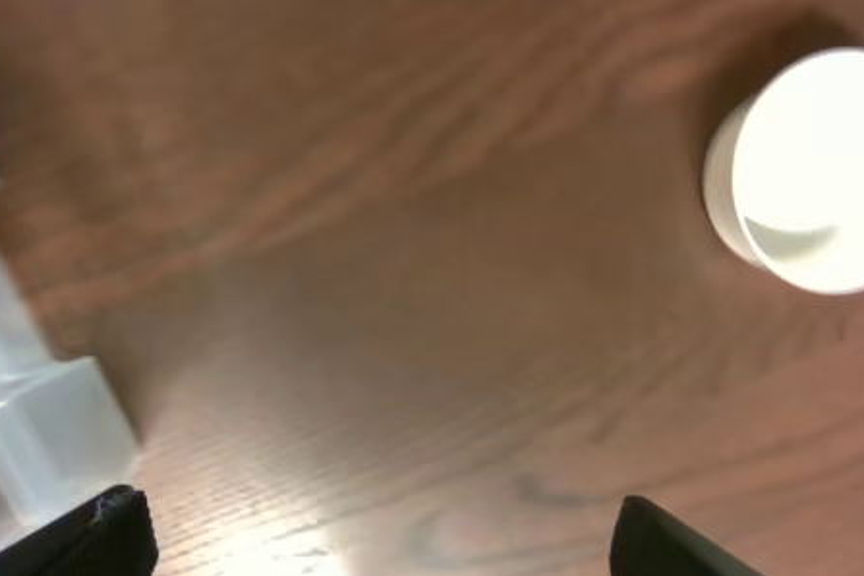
[INFO] the white cup at (828, 169) fingertip range: 39.9 centimetres
